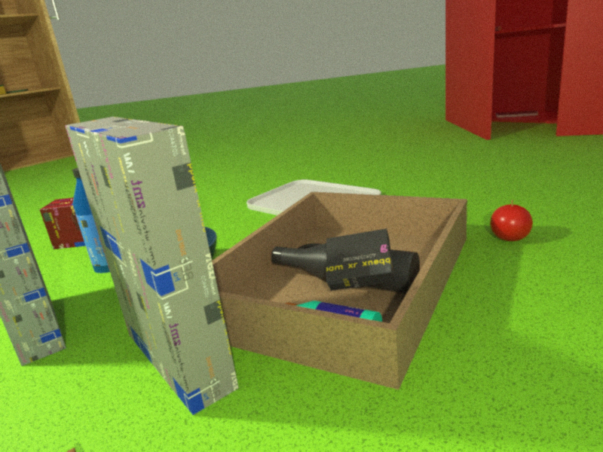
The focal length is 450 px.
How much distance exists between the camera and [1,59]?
2.102m

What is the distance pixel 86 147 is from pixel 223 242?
18.03 inches

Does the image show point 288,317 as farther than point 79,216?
No

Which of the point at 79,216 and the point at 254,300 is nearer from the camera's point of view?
the point at 254,300

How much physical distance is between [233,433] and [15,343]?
338 mm

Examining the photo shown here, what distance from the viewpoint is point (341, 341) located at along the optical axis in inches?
19.39

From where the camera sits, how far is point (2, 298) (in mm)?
567

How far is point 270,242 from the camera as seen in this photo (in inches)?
30.53

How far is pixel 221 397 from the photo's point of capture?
0.497 m

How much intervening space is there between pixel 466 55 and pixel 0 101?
2.064 meters

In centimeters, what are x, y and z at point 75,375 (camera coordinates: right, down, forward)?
(-28.3, 18.8, 56.7)

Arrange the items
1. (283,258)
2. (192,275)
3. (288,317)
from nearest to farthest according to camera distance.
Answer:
(192,275)
(288,317)
(283,258)

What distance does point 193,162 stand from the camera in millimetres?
1670

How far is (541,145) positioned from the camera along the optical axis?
1.326m

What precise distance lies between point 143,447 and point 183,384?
0.068 metres

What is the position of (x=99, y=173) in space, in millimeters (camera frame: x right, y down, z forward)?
(-208, -54, 466)

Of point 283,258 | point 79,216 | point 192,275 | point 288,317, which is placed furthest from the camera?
point 79,216

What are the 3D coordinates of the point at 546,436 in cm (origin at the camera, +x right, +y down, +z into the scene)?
(22.0, 18.9, 40.5)

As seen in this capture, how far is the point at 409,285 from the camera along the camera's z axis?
0.624 meters

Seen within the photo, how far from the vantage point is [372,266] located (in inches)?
23.78

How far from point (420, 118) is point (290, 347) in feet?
5.372

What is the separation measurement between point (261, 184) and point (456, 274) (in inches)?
28.33
